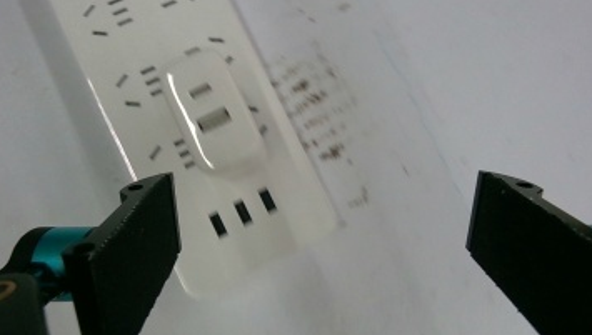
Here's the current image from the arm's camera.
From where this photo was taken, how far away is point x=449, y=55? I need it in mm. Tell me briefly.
239 mm or so.
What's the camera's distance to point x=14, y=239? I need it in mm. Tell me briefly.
It's about 197 mm away.
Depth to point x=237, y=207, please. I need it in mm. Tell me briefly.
It's about 185 mm away.
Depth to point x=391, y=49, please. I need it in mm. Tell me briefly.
Looks like 235 mm.
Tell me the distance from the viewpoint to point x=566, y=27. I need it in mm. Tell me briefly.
Close to 252 mm.
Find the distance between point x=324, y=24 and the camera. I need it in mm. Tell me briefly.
Close to 232 mm.
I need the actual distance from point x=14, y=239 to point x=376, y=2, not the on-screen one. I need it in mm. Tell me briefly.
Looks like 260 mm.
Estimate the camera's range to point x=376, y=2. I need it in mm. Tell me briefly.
Approximately 238 mm.
